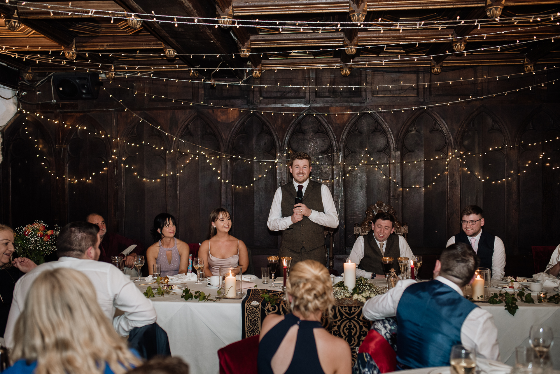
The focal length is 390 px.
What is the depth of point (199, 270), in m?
3.244
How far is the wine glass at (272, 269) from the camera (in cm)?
301.6
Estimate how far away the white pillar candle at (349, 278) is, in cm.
273.6
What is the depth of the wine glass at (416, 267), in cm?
297.3
